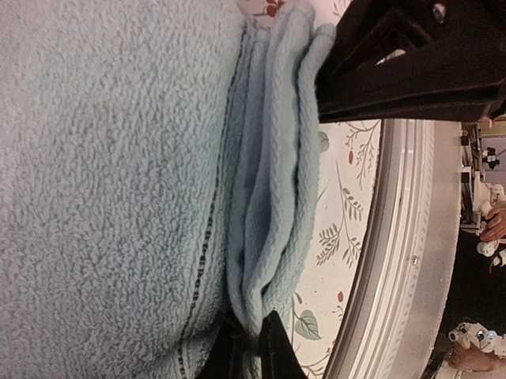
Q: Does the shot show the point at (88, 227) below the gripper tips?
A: no
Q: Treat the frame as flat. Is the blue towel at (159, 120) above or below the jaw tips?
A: above
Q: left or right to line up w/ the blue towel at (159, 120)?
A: left
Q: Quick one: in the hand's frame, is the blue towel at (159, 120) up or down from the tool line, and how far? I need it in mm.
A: up 73
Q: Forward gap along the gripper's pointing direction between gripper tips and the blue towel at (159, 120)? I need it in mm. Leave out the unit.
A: 10
